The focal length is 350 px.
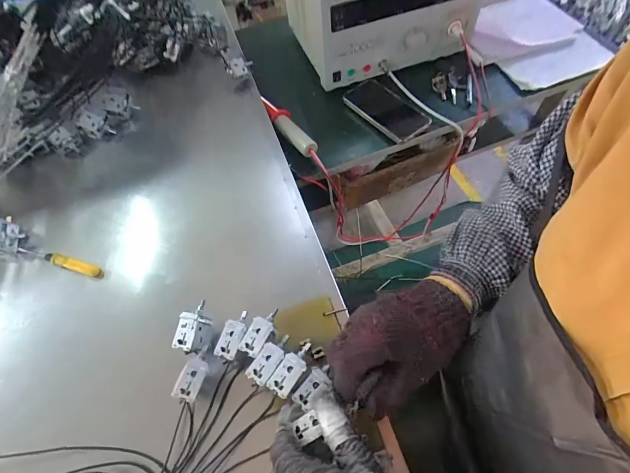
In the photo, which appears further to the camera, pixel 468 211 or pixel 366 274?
pixel 366 274

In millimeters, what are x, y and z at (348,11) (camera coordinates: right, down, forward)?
(56, -379, 594)

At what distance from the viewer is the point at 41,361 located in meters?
0.53

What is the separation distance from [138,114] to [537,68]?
0.77m

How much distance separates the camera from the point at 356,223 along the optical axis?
137.9 centimetres

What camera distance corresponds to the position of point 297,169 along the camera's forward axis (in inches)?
24.06

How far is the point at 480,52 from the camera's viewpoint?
685 millimetres

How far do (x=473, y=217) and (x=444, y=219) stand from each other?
1.11 meters

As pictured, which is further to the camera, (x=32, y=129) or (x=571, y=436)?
(x=32, y=129)

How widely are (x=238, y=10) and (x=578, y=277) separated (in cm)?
213.7

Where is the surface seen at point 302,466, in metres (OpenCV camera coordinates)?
(-0.010, 0.180, 0.276)

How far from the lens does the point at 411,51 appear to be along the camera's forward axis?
0.68 meters

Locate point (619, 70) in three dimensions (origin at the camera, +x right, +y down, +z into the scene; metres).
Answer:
(0.193, -0.105, 0.223)

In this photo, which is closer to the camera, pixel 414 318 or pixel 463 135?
pixel 414 318

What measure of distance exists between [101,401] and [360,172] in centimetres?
58.7

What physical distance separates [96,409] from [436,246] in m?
1.02

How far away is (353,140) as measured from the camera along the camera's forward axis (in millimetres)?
699

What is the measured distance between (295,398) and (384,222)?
0.99 meters

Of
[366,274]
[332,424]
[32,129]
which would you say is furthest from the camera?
[366,274]

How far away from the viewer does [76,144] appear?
0.60 metres

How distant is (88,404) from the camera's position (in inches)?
21.65

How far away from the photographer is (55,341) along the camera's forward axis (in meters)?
0.55

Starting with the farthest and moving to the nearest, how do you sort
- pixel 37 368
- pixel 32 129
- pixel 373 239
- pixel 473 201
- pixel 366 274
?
pixel 473 201 → pixel 366 274 → pixel 373 239 → pixel 32 129 → pixel 37 368
